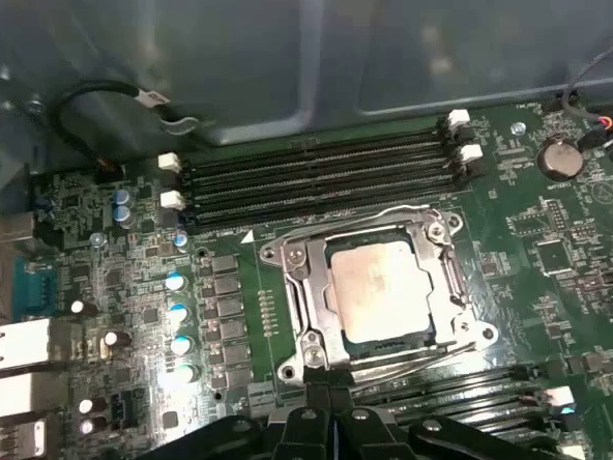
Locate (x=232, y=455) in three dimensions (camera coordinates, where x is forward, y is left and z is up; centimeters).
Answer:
(9.9, 1.8, -5.5)

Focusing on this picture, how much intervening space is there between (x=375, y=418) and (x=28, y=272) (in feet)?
0.562

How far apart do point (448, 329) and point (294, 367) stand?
0.073m

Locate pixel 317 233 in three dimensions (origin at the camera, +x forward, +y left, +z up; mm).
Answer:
(203, -5, -2)

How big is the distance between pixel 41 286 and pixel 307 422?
0.151 m

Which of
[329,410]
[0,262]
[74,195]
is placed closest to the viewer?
[329,410]

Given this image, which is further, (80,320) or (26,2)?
(80,320)

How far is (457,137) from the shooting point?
0.210m

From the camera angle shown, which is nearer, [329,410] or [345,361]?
[329,410]

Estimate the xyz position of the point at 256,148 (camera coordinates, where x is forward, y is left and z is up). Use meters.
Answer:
(0.221, 0.027, 0.044)

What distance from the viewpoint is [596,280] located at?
0.203 m

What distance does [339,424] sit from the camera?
0.113 metres

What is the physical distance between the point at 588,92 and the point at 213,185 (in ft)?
0.726

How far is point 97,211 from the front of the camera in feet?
0.684

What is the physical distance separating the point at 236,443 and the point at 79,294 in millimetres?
134

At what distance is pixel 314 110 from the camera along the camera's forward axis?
211 millimetres

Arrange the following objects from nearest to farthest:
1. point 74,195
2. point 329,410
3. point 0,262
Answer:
point 329,410 → point 0,262 → point 74,195

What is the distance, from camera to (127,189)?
21.3 cm

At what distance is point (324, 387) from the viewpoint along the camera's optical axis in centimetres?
13.9

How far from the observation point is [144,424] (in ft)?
0.584

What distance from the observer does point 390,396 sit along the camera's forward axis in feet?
0.597

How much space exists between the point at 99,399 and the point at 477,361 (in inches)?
6.69

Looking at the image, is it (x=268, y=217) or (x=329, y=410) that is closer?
(x=329, y=410)
